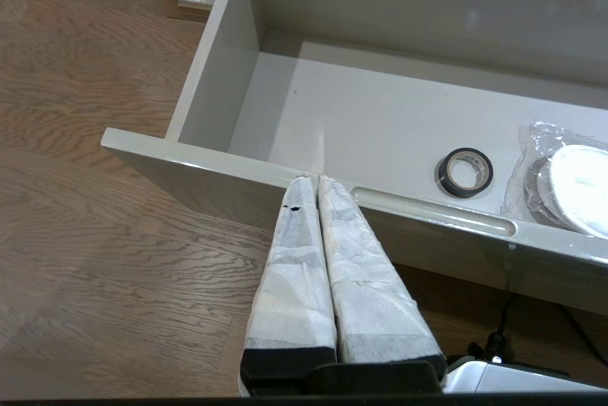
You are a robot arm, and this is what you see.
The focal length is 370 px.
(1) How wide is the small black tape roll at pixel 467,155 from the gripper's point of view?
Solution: approx. 7.0 cm
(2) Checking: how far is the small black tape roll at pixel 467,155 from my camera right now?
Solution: approx. 49.3 cm
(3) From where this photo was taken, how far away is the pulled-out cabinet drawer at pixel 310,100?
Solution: approx. 55.1 cm
